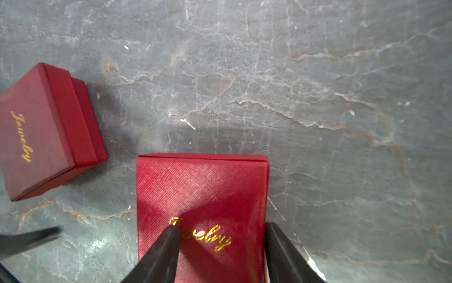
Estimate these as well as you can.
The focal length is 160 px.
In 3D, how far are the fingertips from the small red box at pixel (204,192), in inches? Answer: 1.1
